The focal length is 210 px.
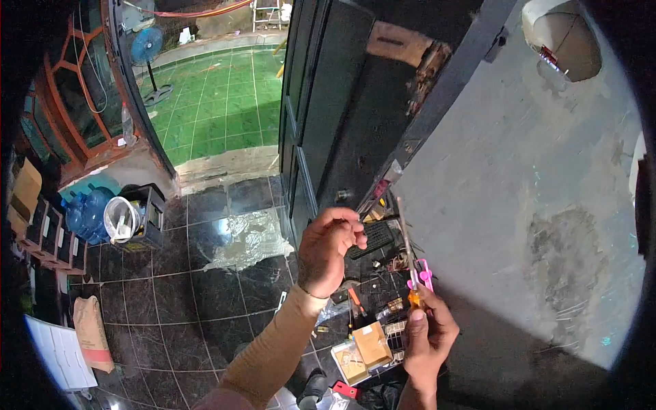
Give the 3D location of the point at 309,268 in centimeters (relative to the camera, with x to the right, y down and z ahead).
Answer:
(-2.5, 7.4, 25.0)

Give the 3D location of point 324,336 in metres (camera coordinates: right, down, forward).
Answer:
(-0.030, 0.728, 1.032)

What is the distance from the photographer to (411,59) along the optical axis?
0.445ft

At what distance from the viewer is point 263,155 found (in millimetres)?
1525

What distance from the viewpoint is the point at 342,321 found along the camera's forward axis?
1.082m

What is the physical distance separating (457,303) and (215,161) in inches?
76.68

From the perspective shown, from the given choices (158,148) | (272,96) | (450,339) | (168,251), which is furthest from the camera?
(272,96)

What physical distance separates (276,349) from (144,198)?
2.161 meters

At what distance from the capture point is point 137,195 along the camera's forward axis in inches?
61.63

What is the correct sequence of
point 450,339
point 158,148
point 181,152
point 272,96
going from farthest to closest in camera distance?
point 272,96 → point 181,152 → point 158,148 → point 450,339

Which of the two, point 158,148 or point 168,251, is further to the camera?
point 168,251

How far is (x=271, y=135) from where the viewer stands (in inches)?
64.98

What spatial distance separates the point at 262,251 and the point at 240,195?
0.424 meters

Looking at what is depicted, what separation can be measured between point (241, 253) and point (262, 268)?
15.3 cm

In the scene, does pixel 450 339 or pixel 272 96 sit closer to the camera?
pixel 450 339

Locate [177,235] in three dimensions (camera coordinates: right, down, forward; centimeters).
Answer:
(-100.2, 18.2, 111.4)

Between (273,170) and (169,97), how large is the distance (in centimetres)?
175.4

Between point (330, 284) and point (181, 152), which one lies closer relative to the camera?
point (330, 284)

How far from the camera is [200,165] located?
4.402 feet

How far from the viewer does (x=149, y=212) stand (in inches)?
37.28

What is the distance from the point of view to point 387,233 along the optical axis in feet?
4.644

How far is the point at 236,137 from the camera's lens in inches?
62.31

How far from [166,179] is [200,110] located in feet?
3.054
